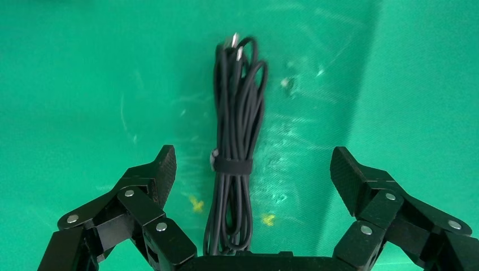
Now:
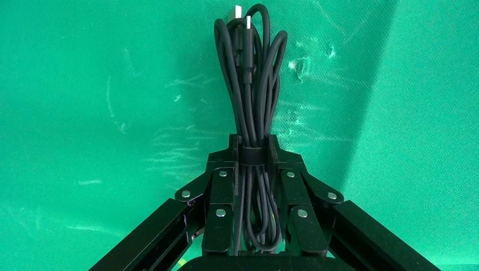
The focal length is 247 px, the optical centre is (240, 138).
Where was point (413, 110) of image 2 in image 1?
[395, 122]
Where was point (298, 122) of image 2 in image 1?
[291, 133]
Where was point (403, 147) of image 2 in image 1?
[387, 154]
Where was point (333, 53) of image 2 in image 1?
[321, 71]
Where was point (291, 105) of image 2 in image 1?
[284, 118]
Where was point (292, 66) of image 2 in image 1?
[284, 84]
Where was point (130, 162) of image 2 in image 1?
hidden
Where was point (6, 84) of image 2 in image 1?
[34, 102]
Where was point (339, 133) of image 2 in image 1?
[328, 142]
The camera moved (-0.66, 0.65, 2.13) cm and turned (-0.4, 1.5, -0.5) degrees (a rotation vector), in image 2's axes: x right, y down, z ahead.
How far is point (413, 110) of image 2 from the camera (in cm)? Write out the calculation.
Same point in image 1: (395, 122)
Lens distortion: small
Corrected for the turn = (395, 122) rotated by (0.4, -1.5, 0.5) degrees = (386, 122)
Disparity in x = 386 - 413 = -27 px
Pixels from centre = 386 - 240 = 146 px
Depth = (focal length · move right - pixels from centre · move ahead) / disparity = (247 · (-0.66) - 146 · 2.13) / (-27) = (-163.02 - 310.98) / (-27) = -474 / (-27) = 17.6 cm
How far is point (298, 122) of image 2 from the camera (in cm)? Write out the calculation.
Same point in image 1: (291, 133)
Lens distortion: small
Corrected for the turn = (291, 133) rotated by (0.4, -1.5, 0.5) degrees = (284, 132)
Disparity in x = 284 - 298 = -14 px
Pixels from centre = 284 - 240 = 44 px
Depth = (focal length · move right - pixels from centre · move ahead) / disparity = (247 · (-0.66) - 44 · 2.13) / (-14) = (-163.02 - 93.72) / (-14) = -256.74 / (-14) = 18.3 cm
